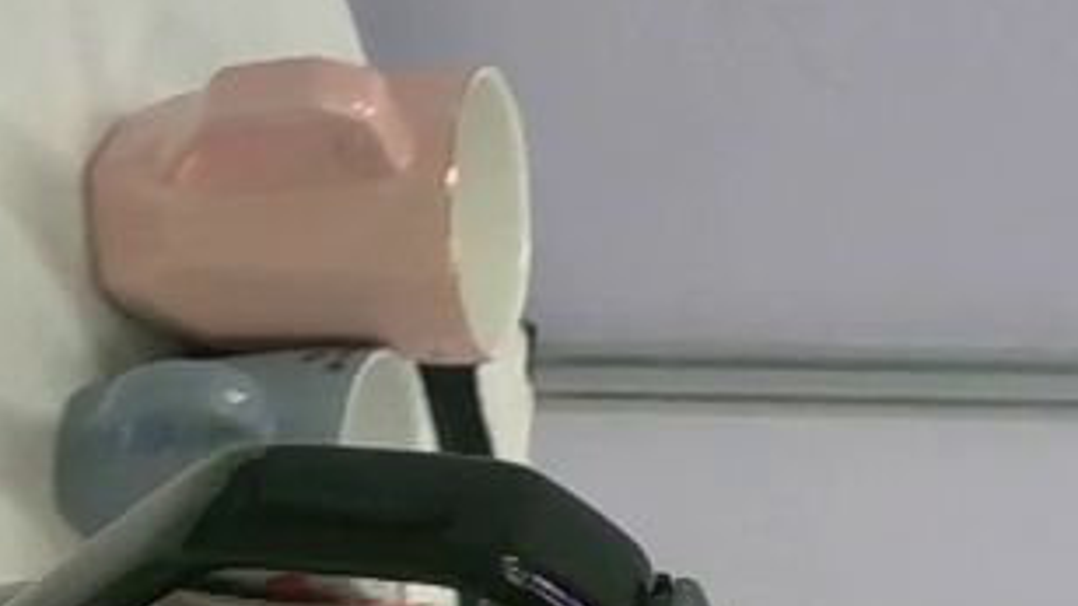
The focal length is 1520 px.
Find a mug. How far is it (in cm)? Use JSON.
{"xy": [306, 194], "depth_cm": 39.4}
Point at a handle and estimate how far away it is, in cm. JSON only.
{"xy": [386, 516], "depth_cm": 13.0}
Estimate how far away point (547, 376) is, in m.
0.887
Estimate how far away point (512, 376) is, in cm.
66.6
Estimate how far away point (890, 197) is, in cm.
76.1
